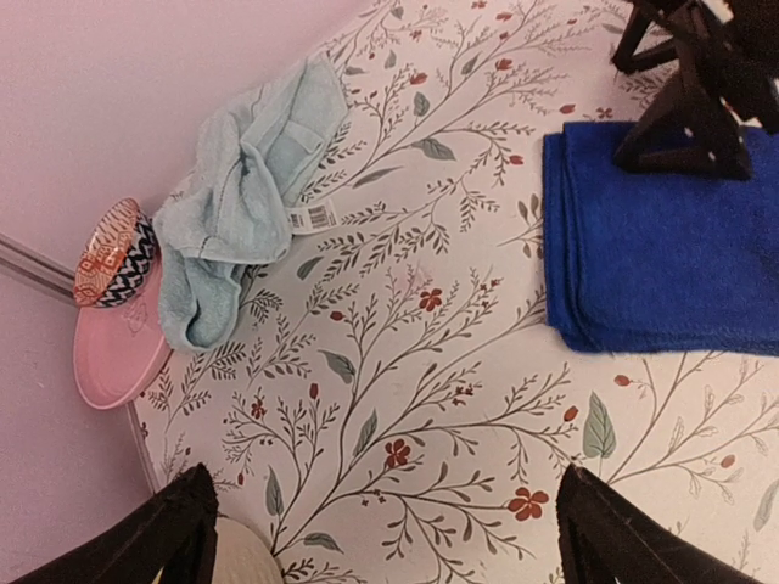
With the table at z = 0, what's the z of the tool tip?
The tips are 119 millimetres up.
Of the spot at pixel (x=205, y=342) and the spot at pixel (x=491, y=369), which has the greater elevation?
It's the spot at pixel (x=205, y=342).
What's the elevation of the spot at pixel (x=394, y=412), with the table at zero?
It's 0 millimetres up.
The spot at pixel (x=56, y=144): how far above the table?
It's 145 millimetres up.
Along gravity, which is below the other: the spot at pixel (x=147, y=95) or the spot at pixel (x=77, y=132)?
It's the spot at pixel (x=147, y=95).
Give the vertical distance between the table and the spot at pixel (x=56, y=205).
Its height is 102 millimetres.
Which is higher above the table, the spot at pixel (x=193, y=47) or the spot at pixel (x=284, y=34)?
The spot at pixel (x=193, y=47) is higher.
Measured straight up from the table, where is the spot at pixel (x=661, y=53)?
It's 19 millimetres up.
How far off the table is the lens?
The camera is at 216 millimetres.
